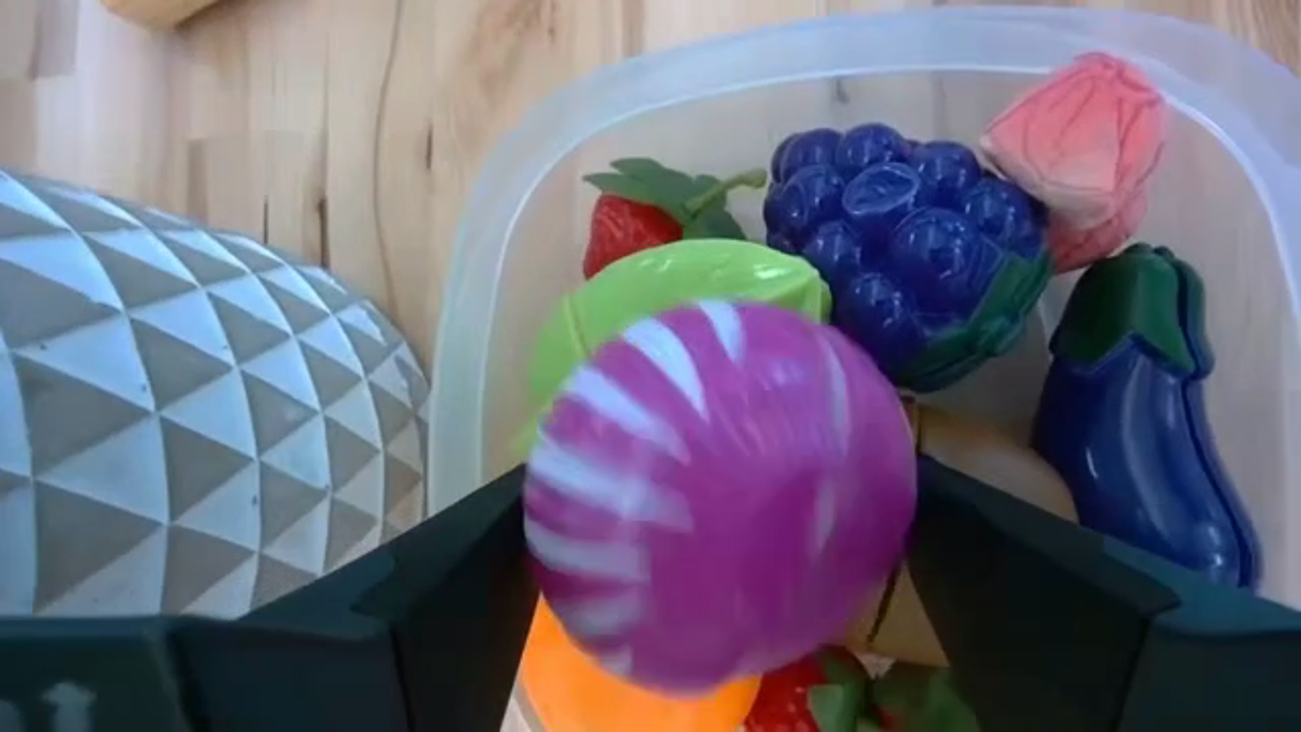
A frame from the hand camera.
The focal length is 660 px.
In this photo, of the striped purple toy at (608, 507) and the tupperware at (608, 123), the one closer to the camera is the striped purple toy.
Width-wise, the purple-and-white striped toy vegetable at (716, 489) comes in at 5.2 cm.
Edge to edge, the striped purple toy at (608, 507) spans 5.1 cm.
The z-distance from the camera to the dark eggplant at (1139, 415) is 12.2 cm.
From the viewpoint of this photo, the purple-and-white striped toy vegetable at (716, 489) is 7.6 cm away.
